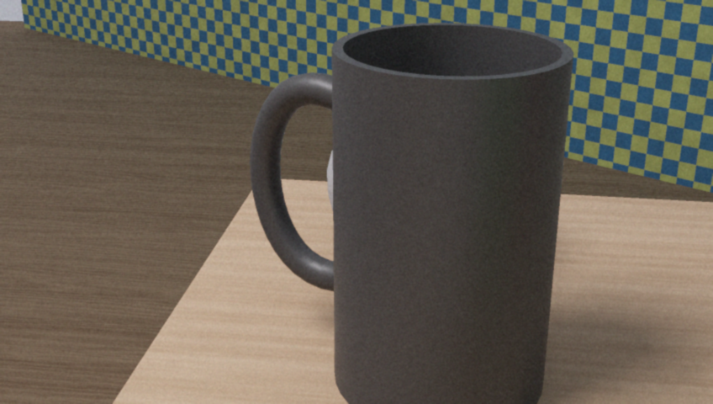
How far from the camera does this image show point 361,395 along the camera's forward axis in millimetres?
279

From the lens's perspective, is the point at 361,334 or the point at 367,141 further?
the point at 361,334

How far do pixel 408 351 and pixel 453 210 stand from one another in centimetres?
4.5

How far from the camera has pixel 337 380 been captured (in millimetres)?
293

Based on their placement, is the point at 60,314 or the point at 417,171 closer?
the point at 417,171

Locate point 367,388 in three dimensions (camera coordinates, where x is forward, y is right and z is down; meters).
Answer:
(0.276, 0.003, 0.054)

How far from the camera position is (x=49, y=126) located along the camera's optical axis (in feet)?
11.057

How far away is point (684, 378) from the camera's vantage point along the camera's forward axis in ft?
0.982

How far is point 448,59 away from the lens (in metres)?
0.293

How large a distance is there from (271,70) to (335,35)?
0.387 metres

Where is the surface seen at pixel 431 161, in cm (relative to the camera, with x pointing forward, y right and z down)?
(24.0, 1.9, -1.0)

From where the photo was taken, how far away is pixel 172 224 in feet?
8.468

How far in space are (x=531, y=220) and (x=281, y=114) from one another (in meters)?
0.088

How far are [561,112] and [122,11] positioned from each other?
4.318 meters

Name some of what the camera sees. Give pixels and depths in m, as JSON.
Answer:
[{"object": "mug", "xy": [431, 207], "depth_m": 0.244}]

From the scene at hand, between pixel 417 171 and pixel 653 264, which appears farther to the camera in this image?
pixel 653 264

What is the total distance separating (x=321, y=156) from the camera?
3.082 m

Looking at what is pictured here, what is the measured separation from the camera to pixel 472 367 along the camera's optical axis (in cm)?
26.3
